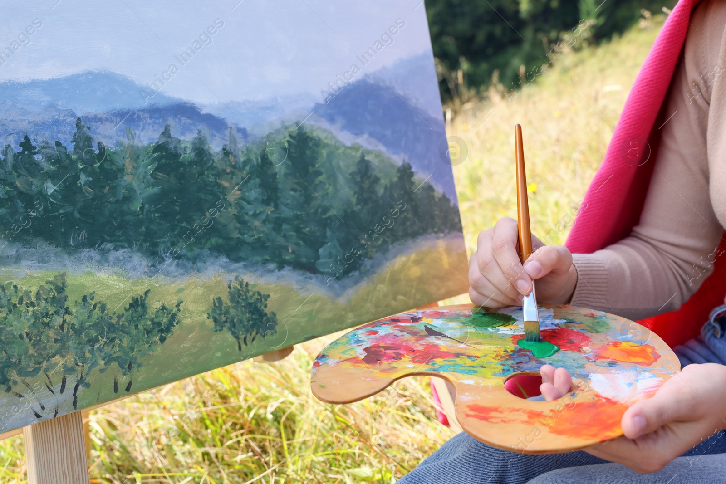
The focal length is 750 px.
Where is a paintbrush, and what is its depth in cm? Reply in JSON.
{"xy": [526, 239], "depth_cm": 75.4}
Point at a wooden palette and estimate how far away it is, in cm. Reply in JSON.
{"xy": [499, 356], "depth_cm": 70.7}
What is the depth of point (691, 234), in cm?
83.2
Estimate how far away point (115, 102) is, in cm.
74.5
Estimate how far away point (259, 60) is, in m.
0.83
